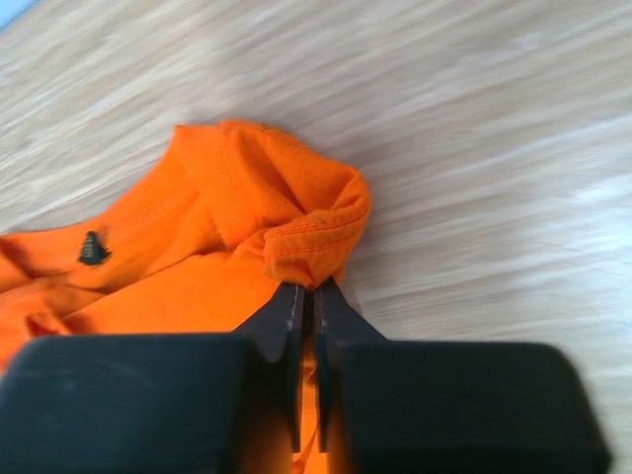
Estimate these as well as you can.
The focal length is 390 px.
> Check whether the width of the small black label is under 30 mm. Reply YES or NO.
YES.
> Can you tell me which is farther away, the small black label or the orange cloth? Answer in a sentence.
That would be the small black label.
